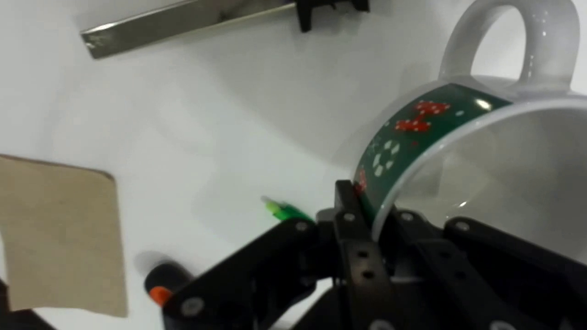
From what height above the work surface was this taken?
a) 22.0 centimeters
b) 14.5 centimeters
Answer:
a
